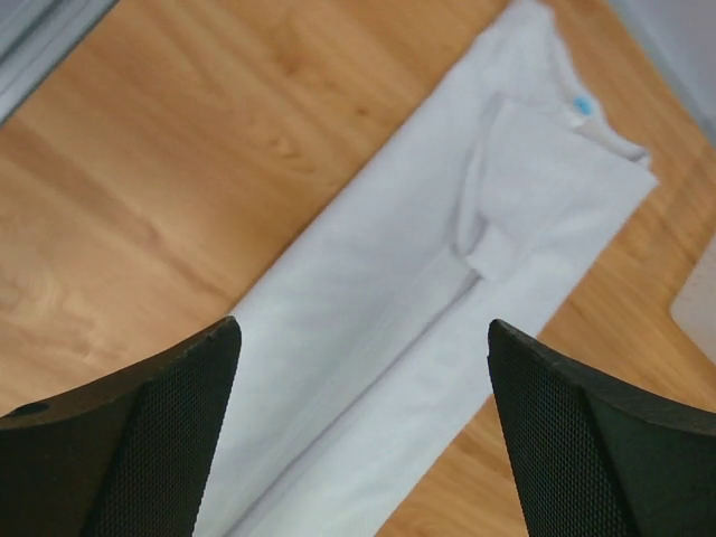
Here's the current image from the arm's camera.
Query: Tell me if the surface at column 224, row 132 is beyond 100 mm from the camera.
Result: Yes
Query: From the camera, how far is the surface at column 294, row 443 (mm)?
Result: 362 mm
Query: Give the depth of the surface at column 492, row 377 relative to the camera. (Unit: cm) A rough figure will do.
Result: 14 cm
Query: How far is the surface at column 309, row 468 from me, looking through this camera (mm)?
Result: 368 mm
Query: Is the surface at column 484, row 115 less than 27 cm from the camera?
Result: No
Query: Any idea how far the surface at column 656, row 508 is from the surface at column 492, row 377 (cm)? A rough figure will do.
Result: 8 cm
